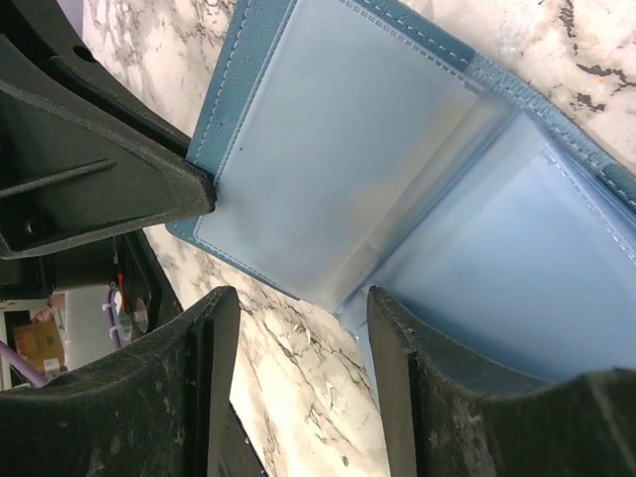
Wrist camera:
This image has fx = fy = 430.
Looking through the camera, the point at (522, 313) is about 11 cm away.
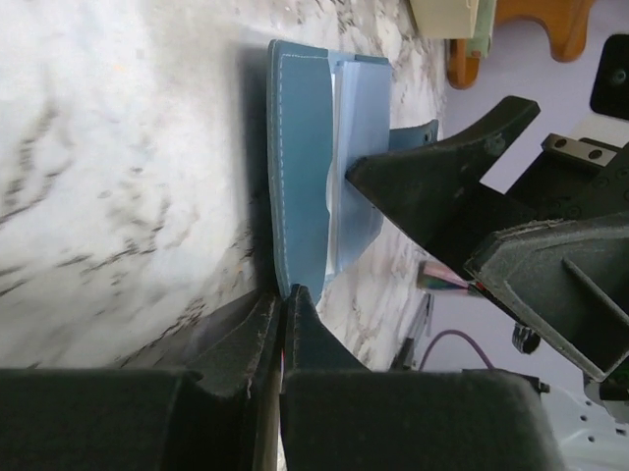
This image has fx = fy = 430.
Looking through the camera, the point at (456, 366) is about 77 cm away.
